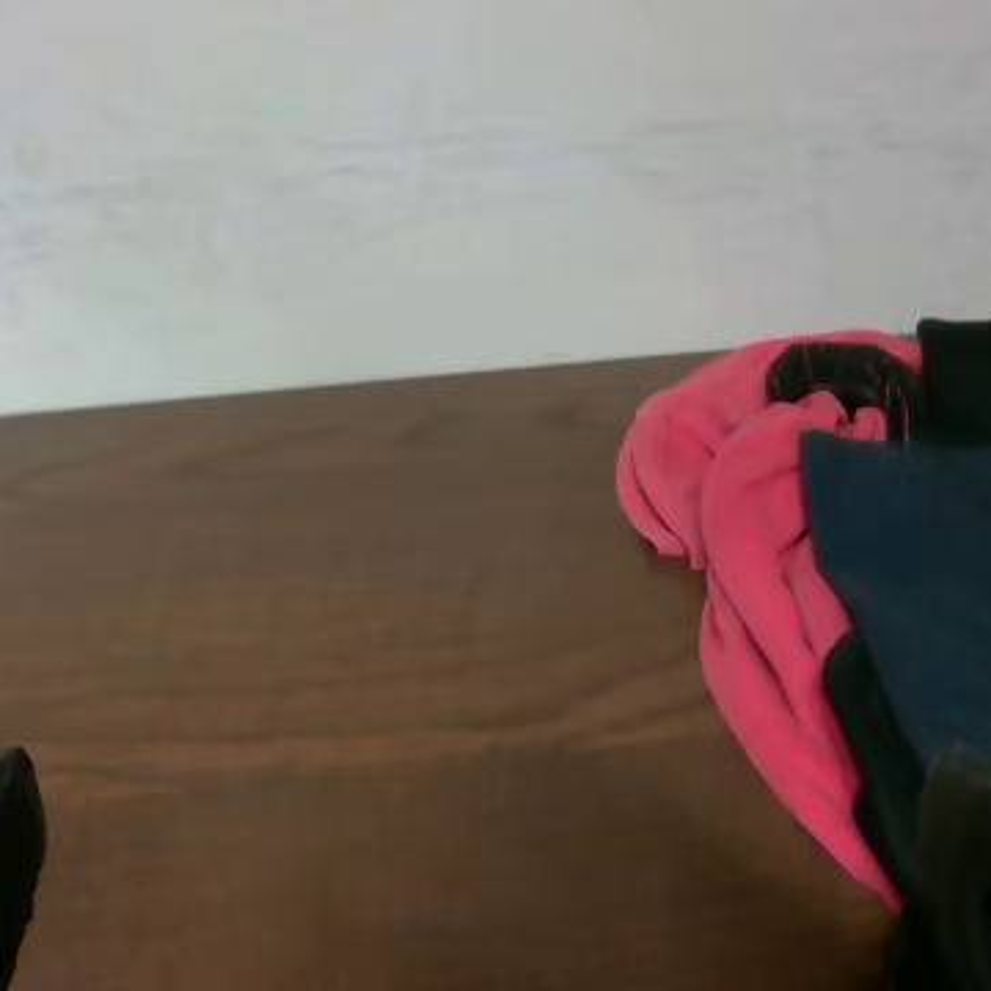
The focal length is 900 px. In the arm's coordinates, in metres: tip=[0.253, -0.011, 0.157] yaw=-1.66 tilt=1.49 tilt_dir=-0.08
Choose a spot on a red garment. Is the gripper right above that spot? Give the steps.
Red garment: at (711, 527)
Going straight down, the gripper lands: below the image
Gap right in the image ≈ 0.091 m
Gap up in the image ≈ 0.270 m
Image right, in the arm's axes = (cos(yaw), sin(yaw)) = (cos(-1.66), sin(-1.66)) = (-0.089, -0.996)
Image up, in the arm's axes = (-sin(yaw), cos(yaw)) = (0.996, -0.089)
Move = gap right × image right + gap up × image up = 0.091 × (-0.089, -0.996) + 0.270 × (0.996, -0.089) = (0.261, -0.115) m
Goal = tip + move = (0.253, -0.011) + (0.261, -0.115) = (0.514, -0.126) m
Length of the move = √(0.261² + (-0.115)²) = 0.285 m
Lined up (within 0.02 m)? 0.285 ≥ 0.02, so no
